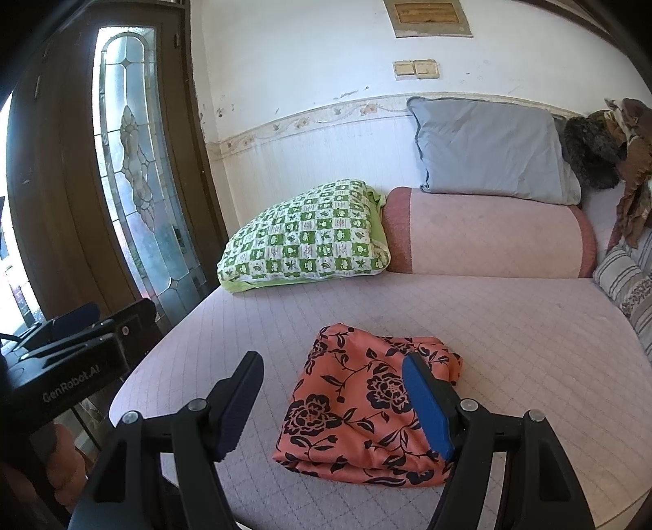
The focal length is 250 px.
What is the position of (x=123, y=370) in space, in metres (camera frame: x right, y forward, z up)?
(-0.097, 0.085, -0.041)

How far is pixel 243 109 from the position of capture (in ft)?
3.181

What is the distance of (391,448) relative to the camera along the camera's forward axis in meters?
0.245

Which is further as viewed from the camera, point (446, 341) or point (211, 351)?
point (211, 351)

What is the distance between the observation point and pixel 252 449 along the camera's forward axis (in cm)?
30.8

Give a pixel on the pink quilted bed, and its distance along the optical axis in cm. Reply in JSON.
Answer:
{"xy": [509, 326], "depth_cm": 44.4}

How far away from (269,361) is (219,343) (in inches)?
6.43

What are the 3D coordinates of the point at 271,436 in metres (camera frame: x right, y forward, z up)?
(-0.086, 0.329, -0.233)

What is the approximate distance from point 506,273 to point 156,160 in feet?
4.608

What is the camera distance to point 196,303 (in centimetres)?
110.6

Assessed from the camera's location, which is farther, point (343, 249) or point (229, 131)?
point (229, 131)

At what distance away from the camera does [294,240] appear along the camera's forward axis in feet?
2.298

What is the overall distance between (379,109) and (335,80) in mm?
235

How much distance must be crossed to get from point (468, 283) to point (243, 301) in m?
0.659

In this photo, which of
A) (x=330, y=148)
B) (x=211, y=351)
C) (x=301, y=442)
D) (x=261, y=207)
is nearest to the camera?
(x=301, y=442)

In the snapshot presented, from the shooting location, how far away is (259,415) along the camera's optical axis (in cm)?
36.5

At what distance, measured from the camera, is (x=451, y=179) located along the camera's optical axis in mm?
723

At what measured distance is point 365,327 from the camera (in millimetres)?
545
